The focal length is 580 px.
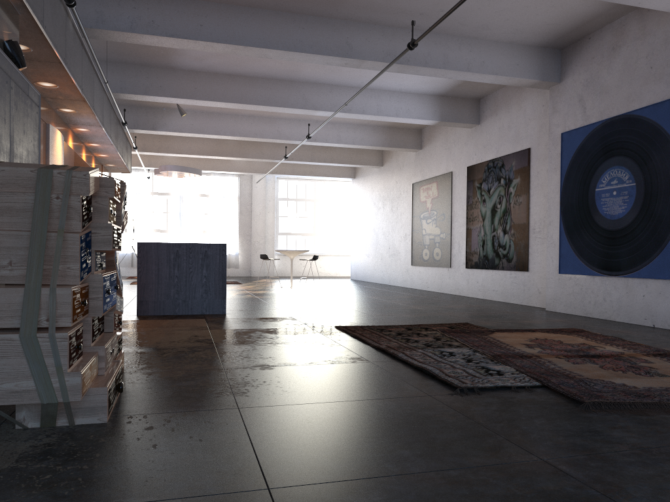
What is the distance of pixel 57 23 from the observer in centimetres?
554

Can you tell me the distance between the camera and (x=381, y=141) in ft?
46.1

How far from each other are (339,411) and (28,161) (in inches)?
130

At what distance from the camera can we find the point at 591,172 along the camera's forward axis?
805cm

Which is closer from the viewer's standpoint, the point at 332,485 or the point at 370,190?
the point at 332,485

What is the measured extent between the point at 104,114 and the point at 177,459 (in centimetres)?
796

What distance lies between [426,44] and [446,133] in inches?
198

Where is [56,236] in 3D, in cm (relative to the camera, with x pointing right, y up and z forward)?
(-143, 13, 274)

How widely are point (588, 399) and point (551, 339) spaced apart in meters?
2.46

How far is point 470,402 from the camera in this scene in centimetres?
325

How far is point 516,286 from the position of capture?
10256 millimetres

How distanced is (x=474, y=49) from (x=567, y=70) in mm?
1482

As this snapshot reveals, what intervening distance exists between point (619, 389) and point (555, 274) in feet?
18.2

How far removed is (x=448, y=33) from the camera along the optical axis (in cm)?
817

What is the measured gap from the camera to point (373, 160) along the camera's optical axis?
55.9ft

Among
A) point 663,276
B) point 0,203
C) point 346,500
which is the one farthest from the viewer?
point 663,276

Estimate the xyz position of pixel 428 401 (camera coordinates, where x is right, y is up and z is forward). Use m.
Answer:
(0.39, -0.78, 3.26)

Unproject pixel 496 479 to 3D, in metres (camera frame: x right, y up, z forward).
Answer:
(0.50, -0.79, 2.13)

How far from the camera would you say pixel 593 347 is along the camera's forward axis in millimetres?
5099

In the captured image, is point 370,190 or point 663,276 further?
point 370,190

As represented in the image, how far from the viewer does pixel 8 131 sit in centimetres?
398

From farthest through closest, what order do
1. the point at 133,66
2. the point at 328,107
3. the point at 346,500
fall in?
1. the point at 328,107
2. the point at 133,66
3. the point at 346,500

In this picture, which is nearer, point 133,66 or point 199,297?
point 199,297
